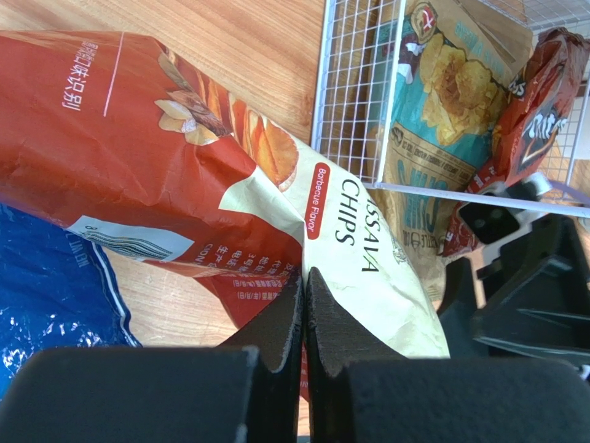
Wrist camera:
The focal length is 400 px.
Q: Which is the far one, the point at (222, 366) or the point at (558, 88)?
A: the point at (558, 88)
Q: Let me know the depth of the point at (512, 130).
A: roughly 12.5 inches
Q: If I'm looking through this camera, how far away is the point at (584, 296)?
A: roughly 9.2 inches
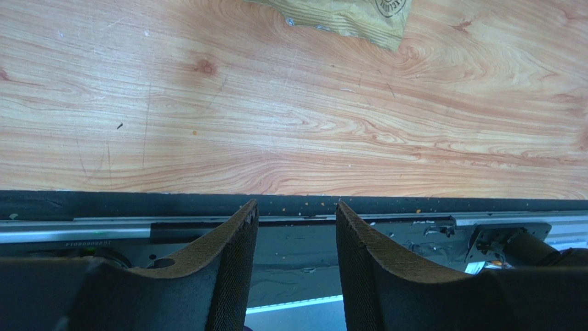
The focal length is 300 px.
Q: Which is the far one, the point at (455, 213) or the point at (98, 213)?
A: the point at (455, 213)
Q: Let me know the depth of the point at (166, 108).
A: roughly 9.5 inches
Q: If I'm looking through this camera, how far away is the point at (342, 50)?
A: roughly 10.8 inches
